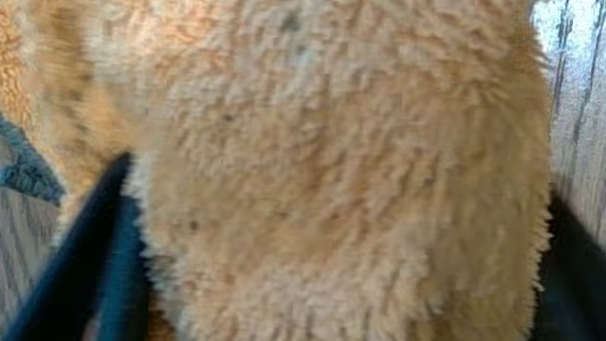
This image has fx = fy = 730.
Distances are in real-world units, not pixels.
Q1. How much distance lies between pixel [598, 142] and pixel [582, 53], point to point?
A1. about 0.018 metres

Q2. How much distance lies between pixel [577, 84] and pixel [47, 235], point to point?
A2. about 0.116 metres

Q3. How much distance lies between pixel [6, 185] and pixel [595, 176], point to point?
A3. about 0.124 metres

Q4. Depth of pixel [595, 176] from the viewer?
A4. about 0.148 metres

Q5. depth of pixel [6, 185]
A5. about 0.155 metres

